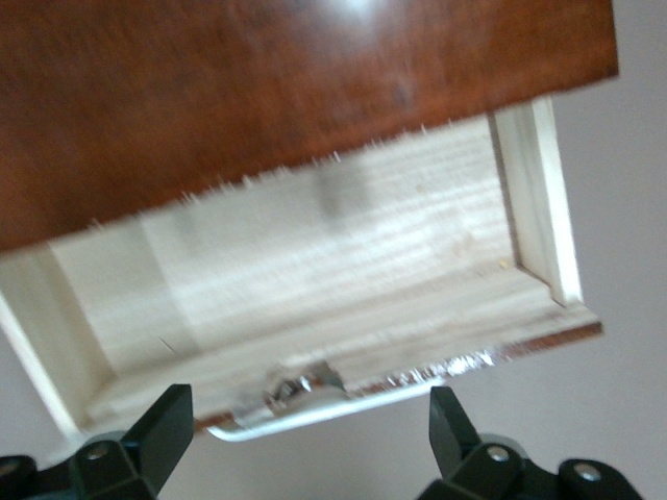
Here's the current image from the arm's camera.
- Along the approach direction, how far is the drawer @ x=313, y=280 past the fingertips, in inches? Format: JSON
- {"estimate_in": 4.7}
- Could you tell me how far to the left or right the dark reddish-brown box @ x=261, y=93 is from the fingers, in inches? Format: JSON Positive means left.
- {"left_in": 0.8}
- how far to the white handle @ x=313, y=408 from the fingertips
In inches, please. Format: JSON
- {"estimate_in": 2.8}
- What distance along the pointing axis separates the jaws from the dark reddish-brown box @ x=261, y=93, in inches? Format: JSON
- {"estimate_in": 0.4}
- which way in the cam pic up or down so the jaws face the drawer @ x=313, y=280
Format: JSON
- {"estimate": "up"}
